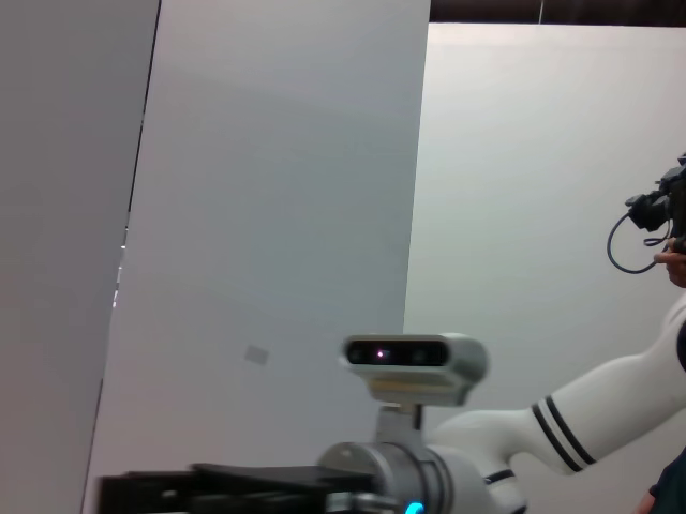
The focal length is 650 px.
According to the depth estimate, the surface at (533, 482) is 247.0 cm from the camera.
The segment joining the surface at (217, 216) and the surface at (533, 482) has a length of 201.0 cm.
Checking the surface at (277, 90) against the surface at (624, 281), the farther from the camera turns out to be the surface at (624, 281).
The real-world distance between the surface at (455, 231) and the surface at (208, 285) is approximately 191.1 cm.
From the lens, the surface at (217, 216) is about 91.5 cm away.
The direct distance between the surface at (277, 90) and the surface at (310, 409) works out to 45.4 cm.
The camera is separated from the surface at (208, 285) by 90.3 cm.
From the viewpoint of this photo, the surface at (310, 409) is 89.2 cm away.
